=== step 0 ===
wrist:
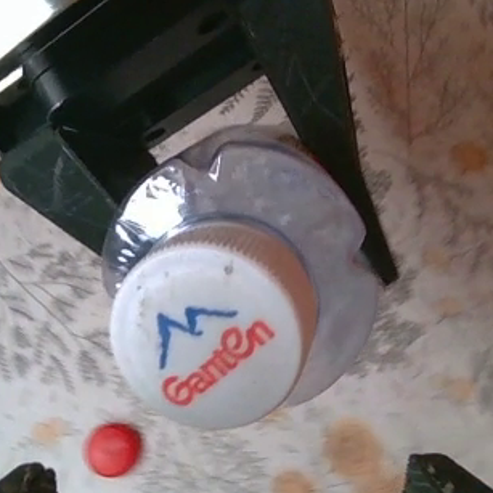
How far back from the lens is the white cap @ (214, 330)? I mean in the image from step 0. around 9.4 cm
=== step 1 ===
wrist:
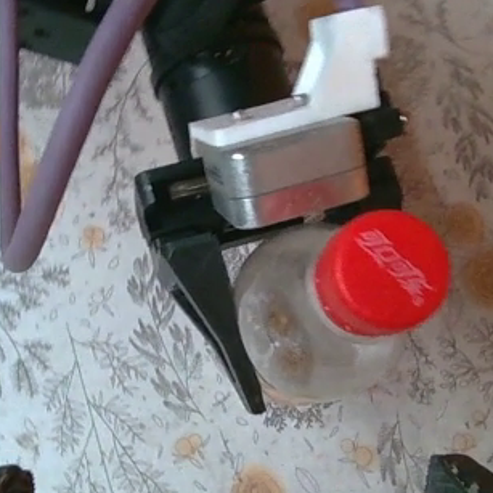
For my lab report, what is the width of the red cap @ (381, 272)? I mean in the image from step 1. around 3.2 cm
